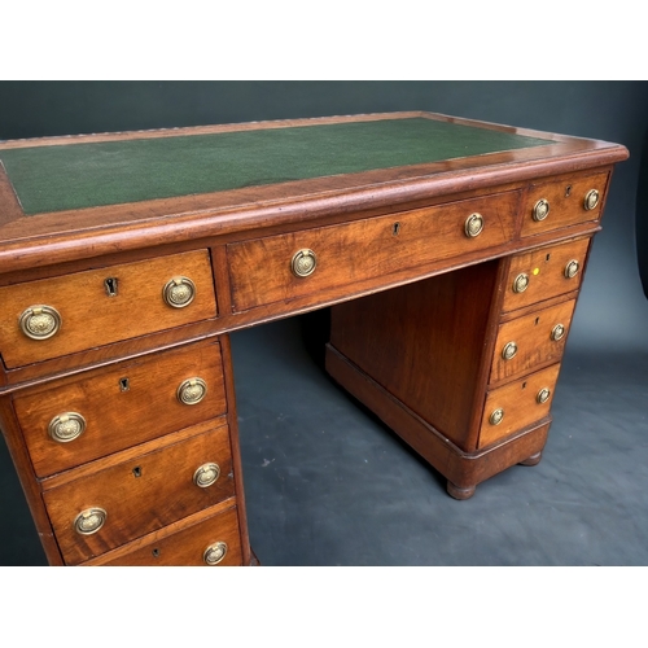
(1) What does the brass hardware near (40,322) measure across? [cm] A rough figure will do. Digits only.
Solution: 5
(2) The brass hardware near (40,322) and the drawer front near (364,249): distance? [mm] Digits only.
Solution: 505
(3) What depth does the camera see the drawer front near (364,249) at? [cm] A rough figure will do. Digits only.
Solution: 138
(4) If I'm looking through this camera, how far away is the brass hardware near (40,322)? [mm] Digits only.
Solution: 1138
